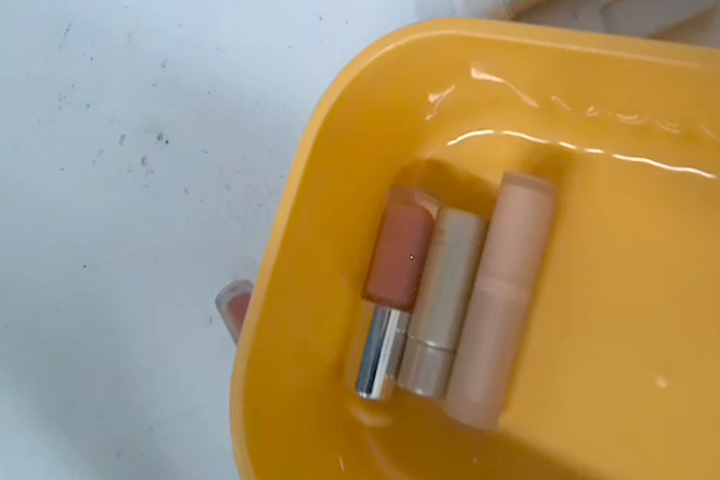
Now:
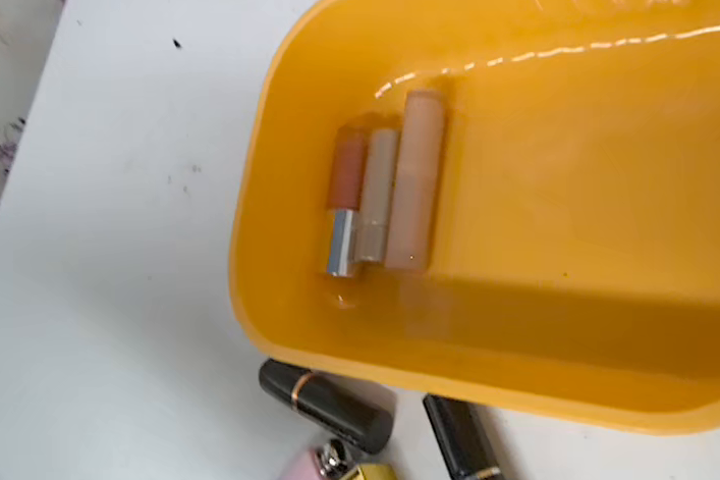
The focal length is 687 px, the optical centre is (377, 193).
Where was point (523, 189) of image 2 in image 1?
[656, 359]
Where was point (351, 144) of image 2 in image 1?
[410, 213]
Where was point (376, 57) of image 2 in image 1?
[460, 98]
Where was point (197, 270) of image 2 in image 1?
[153, 284]
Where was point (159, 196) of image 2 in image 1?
[105, 158]
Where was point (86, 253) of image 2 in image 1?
out of view
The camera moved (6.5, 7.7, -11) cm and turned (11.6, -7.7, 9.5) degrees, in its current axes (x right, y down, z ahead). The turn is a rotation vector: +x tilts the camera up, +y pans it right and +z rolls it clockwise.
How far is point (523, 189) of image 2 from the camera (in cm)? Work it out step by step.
In image 1: (656, 359)
Lens distortion: small, but non-square pixels can throw off triangulation
Estimated depth: about 30.8 cm
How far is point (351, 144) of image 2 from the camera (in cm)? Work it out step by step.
In image 1: (410, 213)
Lens distortion: small
With the camera's turn undone = (410, 213) rotated by (-11.6, 7.7, -9.5) degrees = (521, 342)
Shift in y = 342 - 144 = 198 px
Pixels from centre = 342 - 193 = 149 px
Depth = (focal length * move down - pixels from centre * move ahead) / shift = (687 * 7.7 - 149 * (-11)) / 198 = (5289.9 - (-1639)) / 198 = 6928.9 / 198 = 35.0 cm
